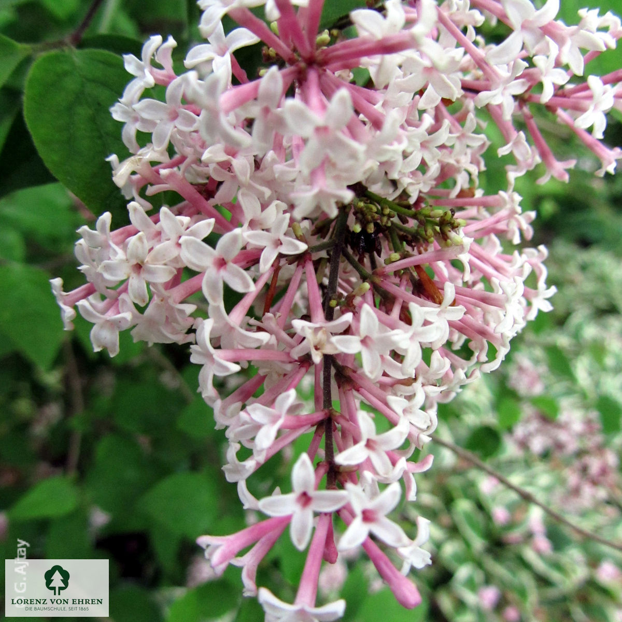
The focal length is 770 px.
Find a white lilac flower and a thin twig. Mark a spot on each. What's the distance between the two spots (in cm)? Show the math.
White lilac flower: pixel (302, 502), depth ≈ 10.5 cm
Thin twig: pixel (329, 358), depth ≈ 11.6 cm
Difference in the image plane ≈ 1.9 cm
Depth difference = 11.6 − 10.5 = 1.1 cm
Distance = √(difference in the image plane² + depth difference²) = √(1.9² + 1.1²) = 2.2 cm
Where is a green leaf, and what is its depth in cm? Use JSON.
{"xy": [81, 125], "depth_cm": 13.2}
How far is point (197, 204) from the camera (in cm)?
11.8
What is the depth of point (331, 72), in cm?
10.7
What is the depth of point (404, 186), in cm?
12.2
